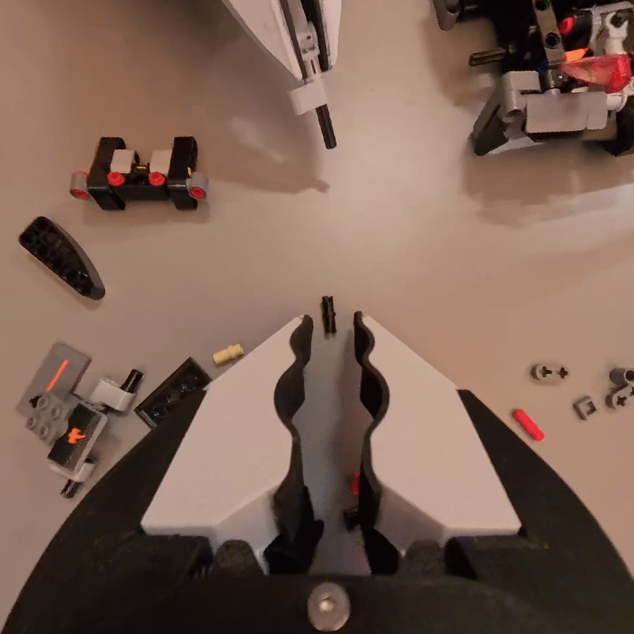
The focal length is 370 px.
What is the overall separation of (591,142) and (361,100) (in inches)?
4.40

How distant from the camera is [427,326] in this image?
0.533ft

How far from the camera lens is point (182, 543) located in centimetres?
5.8

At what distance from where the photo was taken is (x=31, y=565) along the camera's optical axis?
0.145 meters

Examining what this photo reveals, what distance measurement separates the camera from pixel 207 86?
18.6 centimetres

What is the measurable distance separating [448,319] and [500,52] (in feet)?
0.384

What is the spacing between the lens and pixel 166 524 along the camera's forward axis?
61mm

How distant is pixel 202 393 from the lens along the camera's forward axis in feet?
0.302

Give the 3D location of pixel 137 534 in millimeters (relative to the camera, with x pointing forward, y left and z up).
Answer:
(59, 30, -37)

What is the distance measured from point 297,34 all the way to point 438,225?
9.0 centimetres

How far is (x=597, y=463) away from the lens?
148 millimetres

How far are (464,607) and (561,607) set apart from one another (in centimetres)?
1.6

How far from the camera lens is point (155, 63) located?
0.188m

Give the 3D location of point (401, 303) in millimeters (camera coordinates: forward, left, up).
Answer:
(165, -39, 4)

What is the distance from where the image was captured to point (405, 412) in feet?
0.276

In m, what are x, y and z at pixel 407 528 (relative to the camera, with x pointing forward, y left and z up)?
(0.064, -0.017, -0.040)
